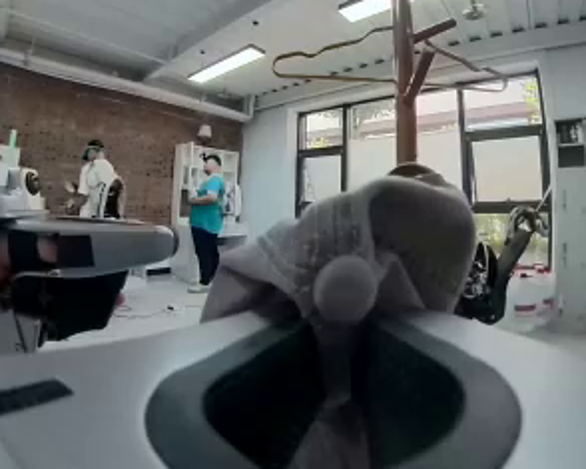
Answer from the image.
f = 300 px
The picture puts the rack at <399, 46> at a depth of 0.4 metres.
The spot at pixel <196, 222> sits 3.5 metres from the camera.
From the viewpoint, the spot at pixel <525, 190> is farther than the spot at pixel <455, 6> by approximately 0.6 metres.
